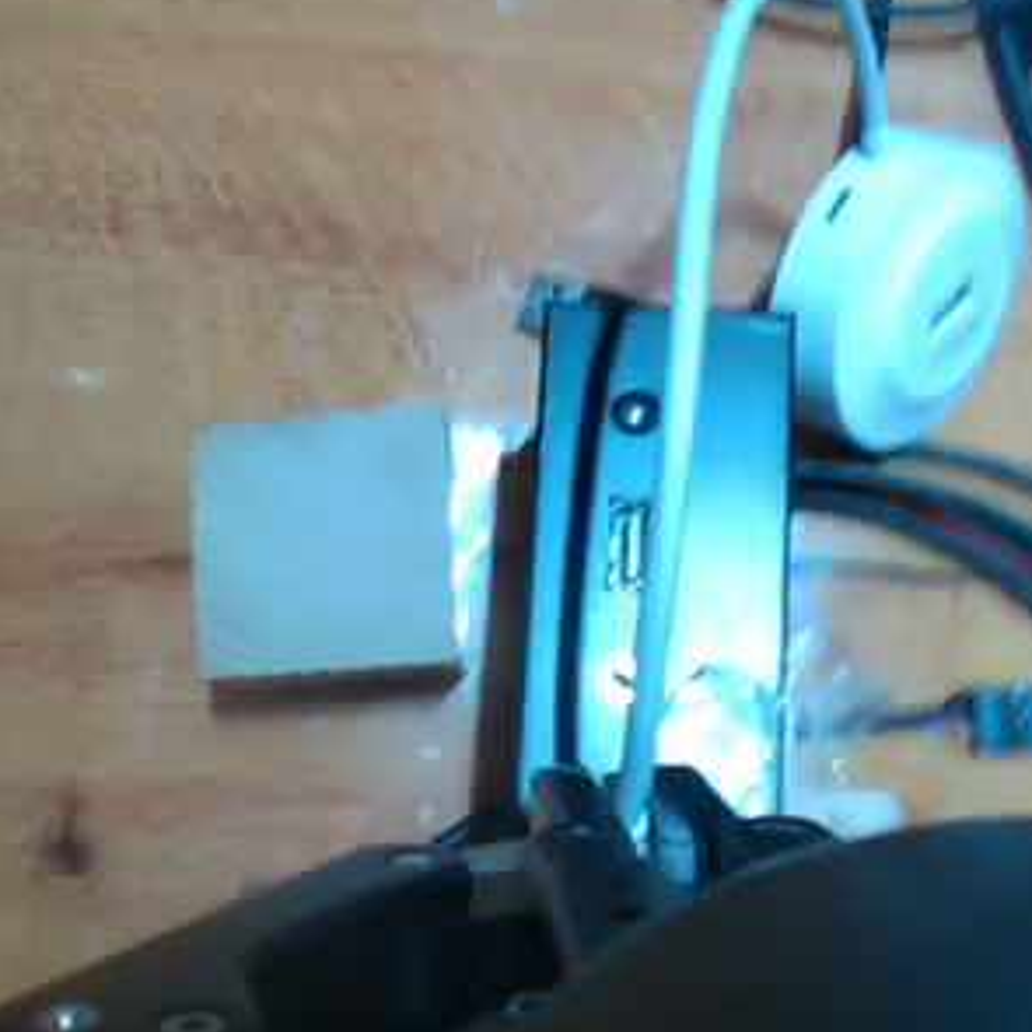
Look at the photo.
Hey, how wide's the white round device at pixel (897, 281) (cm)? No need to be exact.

about 5 cm

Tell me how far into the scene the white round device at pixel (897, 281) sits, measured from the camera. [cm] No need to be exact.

about 30 cm

